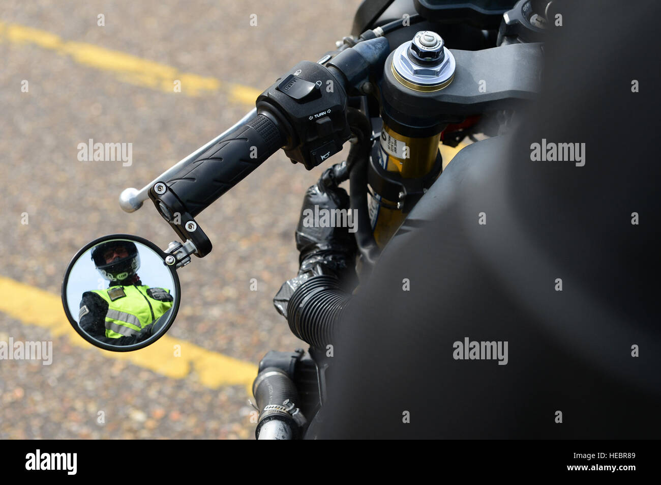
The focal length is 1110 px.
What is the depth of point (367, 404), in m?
0.741
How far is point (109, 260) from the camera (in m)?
0.837
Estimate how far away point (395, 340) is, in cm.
73.0
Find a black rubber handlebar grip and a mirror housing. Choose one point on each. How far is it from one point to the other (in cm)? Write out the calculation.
Black rubber handlebar grip: pixel (226, 163), depth ≈ 82.6 cm
Mirror housing: pixel (121, 292), depth ≈ 82.7 cm
Offset across the image ≈ 12.3 cm
Depth offset = 82.7 − 82.6 = 0.1 cm
Total distance = √(offset across the image² + depth offset²) = √(12.3² + 0.1²) = 12.3 cm
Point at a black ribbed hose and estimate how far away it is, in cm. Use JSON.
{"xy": [317, 310], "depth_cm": 94.2}
